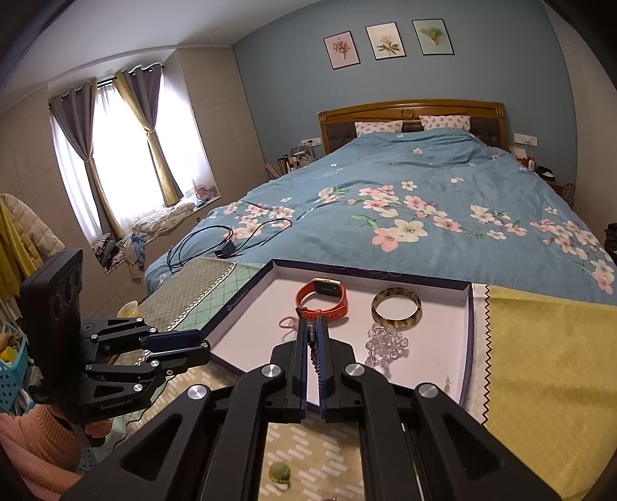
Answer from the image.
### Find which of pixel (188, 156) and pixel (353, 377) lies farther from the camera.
Pixel (188, 156) is the farther one.

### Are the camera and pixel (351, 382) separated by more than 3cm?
yes

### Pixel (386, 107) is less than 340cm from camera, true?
yes

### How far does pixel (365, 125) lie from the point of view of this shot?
Roughly 182cm.

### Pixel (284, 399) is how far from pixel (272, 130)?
It comes to 303cm.

